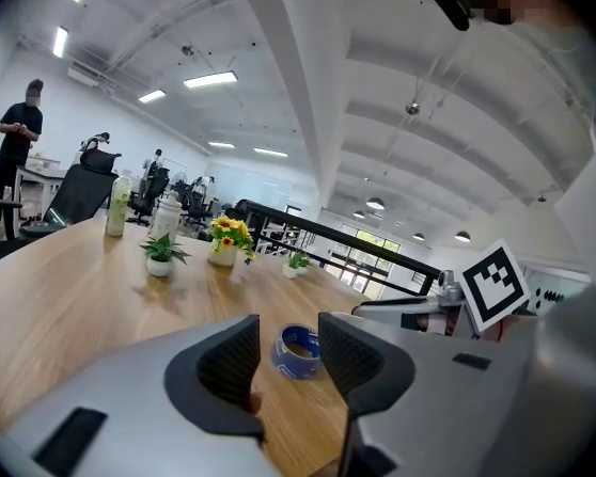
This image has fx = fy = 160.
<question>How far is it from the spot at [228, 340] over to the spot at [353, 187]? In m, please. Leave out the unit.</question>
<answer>6.204</answer>
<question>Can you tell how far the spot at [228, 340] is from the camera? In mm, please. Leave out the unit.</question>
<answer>64</answer>
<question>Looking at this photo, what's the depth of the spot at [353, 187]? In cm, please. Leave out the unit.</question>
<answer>560.1</answer>
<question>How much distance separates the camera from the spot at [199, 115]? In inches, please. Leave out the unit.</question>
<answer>151.6</answer>
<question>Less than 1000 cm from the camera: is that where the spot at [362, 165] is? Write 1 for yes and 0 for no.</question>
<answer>1</answer>
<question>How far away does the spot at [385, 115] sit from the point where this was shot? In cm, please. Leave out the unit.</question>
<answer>259.3</answer>
